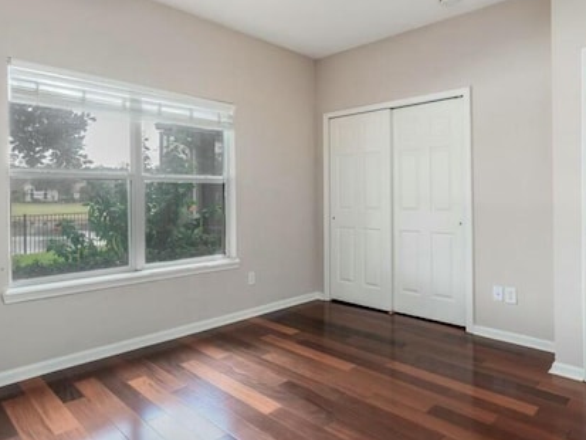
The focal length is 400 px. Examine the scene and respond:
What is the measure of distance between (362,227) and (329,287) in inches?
31.5

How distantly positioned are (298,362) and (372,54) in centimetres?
297

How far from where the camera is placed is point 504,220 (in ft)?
10.7

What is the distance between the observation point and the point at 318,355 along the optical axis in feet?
9.94

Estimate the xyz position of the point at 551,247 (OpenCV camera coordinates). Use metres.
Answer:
(1.92, 0.19, 3.05)

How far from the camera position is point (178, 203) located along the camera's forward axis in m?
3.51

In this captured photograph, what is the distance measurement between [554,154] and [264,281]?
8.76ft

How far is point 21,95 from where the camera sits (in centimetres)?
255

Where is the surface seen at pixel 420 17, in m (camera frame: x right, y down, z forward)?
(1.11, -1.77, 3.41)

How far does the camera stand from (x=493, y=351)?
3103mm

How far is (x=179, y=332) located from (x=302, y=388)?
134cm

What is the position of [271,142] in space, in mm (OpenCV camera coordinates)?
(-219, -799, 4072)

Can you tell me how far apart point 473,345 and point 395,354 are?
2.16 ft

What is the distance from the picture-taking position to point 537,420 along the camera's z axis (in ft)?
7.08

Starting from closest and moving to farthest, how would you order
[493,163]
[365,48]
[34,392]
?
[34,392] < [493,163] < [365,48]

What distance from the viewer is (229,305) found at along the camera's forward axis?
12.4ft

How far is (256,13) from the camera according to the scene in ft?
10.9

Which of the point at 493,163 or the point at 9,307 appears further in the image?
the point at 493,163

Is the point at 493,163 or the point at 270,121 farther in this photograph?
the point at 270,121

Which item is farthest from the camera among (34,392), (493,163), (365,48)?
(365,48)

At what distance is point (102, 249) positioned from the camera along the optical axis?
3081 mm

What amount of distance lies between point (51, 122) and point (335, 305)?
122 inches
